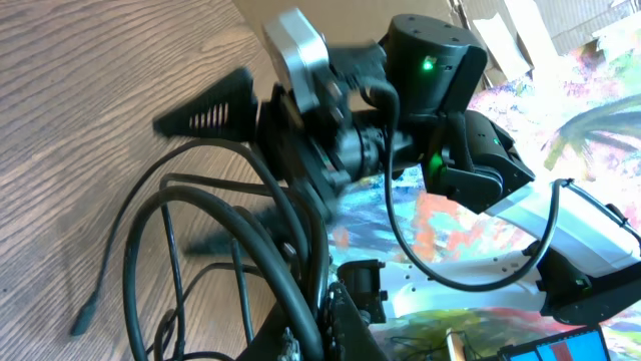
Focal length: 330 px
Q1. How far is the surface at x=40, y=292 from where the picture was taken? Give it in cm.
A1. 26.9 centimetres

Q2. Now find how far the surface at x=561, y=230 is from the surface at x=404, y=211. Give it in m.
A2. 0.788 metres

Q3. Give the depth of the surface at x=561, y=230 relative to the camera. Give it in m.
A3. 0.328 metres

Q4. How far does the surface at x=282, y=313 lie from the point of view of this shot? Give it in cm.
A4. 7.0 centimetres

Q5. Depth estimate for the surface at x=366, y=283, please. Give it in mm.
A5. 436 millimetres

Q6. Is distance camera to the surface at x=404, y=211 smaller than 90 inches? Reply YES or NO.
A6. YES

